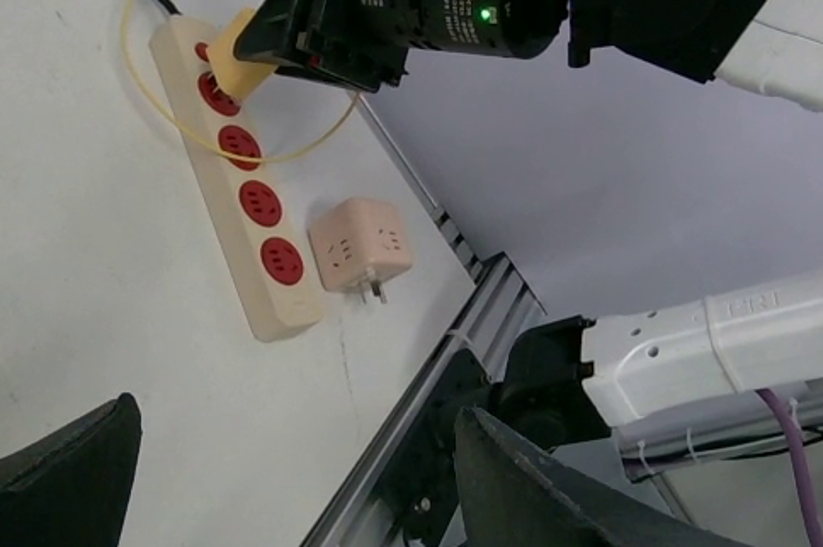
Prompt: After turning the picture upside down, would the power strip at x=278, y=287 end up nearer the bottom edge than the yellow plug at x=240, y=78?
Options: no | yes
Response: no

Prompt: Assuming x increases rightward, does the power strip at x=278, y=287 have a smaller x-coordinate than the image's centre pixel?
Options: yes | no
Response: yes

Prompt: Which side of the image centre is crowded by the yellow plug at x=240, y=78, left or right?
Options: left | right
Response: left

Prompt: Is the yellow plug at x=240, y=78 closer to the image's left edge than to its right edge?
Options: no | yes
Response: yes

